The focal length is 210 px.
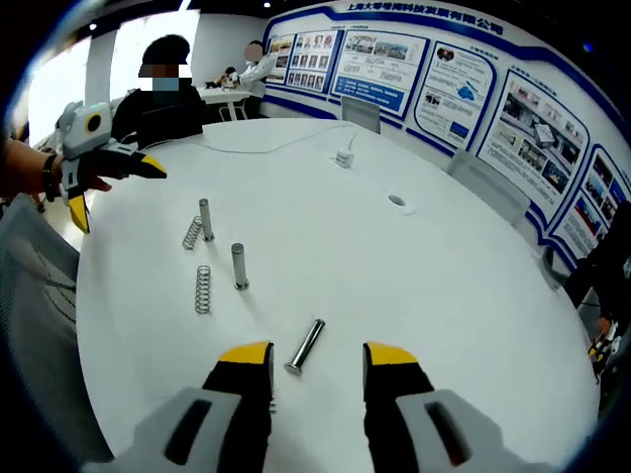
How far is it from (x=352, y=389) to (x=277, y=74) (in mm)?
4444

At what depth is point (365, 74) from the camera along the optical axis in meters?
1.951

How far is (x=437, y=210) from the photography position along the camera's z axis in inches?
18.41

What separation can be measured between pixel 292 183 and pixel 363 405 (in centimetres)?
37.5

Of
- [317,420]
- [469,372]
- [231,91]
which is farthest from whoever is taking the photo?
[231,91]

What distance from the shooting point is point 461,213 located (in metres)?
0.508

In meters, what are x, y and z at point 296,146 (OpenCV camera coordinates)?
(-0.055, -0.257, 0.570)

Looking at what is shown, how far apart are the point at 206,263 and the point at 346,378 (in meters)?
0.196

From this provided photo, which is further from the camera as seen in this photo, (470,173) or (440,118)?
(440,118)

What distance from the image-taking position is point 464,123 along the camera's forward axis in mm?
1393

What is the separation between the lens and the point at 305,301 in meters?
0.219

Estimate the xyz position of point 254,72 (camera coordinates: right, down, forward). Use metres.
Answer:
(-0.695, -1.887, 1.828)

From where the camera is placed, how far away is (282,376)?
15.4 cm

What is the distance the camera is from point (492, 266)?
34.9cm

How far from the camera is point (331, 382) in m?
0.158

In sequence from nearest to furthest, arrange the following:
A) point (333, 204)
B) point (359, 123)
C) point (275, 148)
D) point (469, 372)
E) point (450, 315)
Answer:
point (469, 372) < point (450, 315) < point (333, 204) < point (275, 148) < point (359, 123)

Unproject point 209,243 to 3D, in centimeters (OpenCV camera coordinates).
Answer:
(-13.6, 0.8, 25.0)

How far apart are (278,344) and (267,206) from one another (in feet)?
0.712

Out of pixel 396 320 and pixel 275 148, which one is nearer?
pixel 396 320

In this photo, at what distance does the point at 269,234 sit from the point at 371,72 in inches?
102.80

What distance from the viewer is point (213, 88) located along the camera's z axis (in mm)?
2242

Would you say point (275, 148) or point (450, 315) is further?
point (275, 148)

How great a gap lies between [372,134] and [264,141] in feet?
2.108
